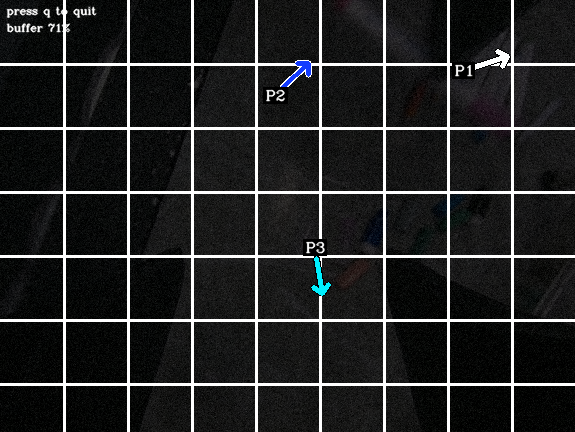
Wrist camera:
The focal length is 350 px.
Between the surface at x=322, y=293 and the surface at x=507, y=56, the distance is 12.0 inches.
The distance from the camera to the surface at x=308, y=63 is 11.9 inches.
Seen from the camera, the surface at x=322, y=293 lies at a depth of 11.4 inches.
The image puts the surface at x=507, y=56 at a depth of 14.0 inches.
